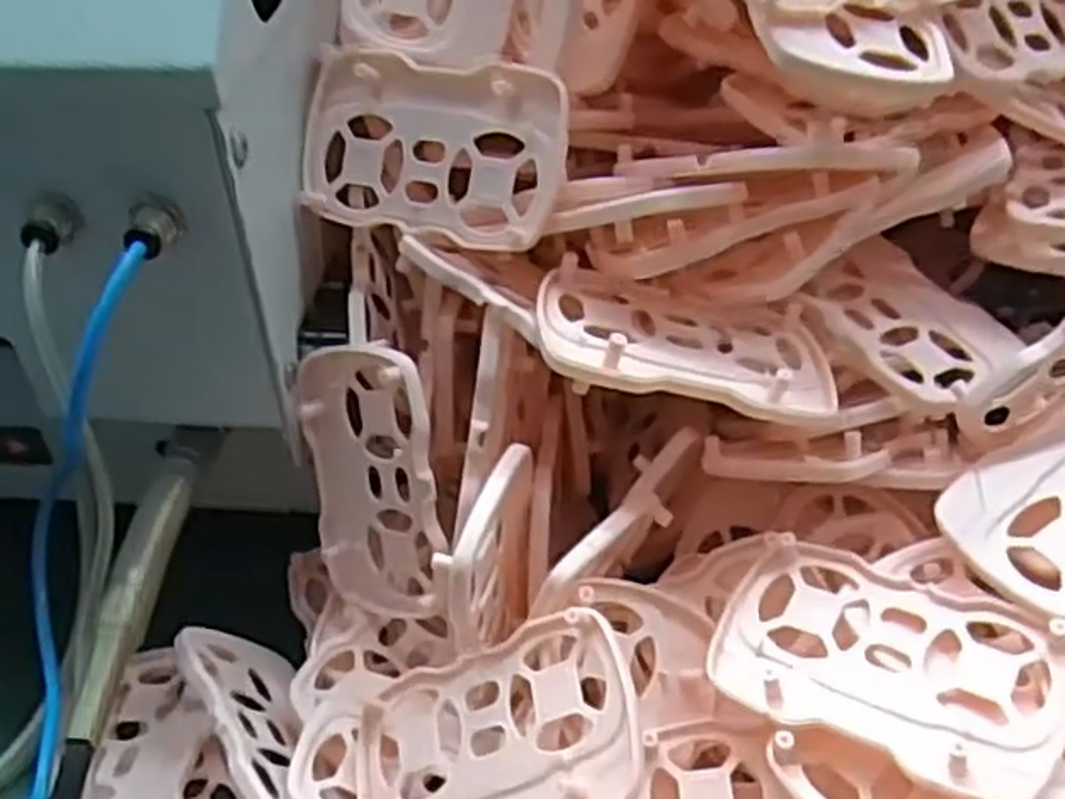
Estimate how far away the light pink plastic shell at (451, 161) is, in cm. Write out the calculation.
Opposite edges: (304, 149), (567, 149)
Physical size ≈ 8.2 cm
Size in the image = 567 − 304 = 263 px
Focal length ≈ 1040 px
Distance from the camera = focal length × physical size ÷ size in the image = 1040 × 8.2 ÷ 263 = 32.4 cm
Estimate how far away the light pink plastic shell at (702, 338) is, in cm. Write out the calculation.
Opposite edges: (535, 308), (836, 387)
Physical size ≈ 9.2 cm
Size in the image = √((836 − 535)² + (387 − 308)²) = 311 px
Distance from the camera = focal length × physical size ÷ size in the image = 1040 × 9.2 ÷ 311 = 30.8 cm
